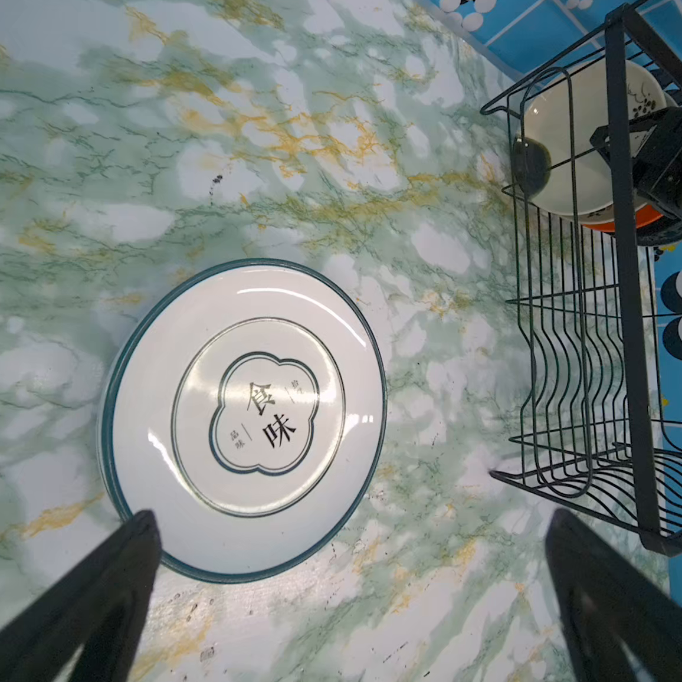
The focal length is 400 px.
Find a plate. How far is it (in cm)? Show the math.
Location: (241, 425)
Endpoints: (150, 313), (343, 524)
Apparent size = √((343 − 150)² + (524 − 313)²) = 286 px
Physical size ≈ 18.0 cm
Distance = focal length × physical size ÷ apparent size = 400 × 18.0 ÷ 286 = 25.2 cm
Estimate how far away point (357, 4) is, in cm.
37.5
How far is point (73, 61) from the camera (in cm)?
23.9
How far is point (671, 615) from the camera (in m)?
0.065
